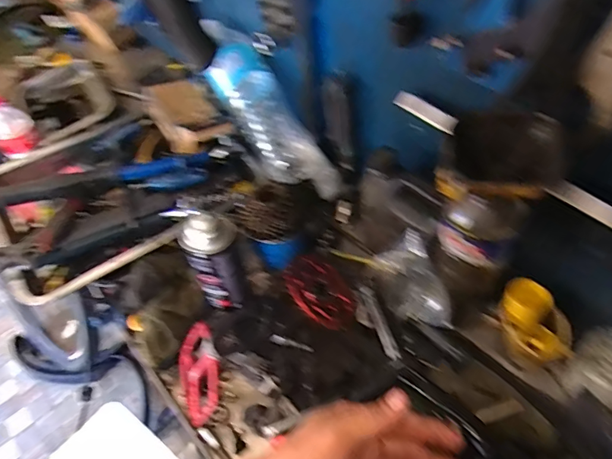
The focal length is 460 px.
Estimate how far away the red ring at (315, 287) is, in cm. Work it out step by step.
Opposite edges: (293, 260), (349, 324)
Physical size ≈ 11.9 cm
Apparent size = √((349 − 293)² + (324 − 260)²) = 85 px
Depth = focal length × physical size ÷ apparent size = 460 × 11.9 ÷ 85 = 64.4 cm
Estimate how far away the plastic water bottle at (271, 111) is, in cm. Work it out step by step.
Opposite edges: (225, 45), (329, 200)
Physical size ≈ 30.4 cm
Apparent size = √((329 − 225)² + (200 − 45)²) = 187 px
Depth = focal length × physical size ÷ apparent size = 460 × 30.4 ÷ 187 = 74.8 cm
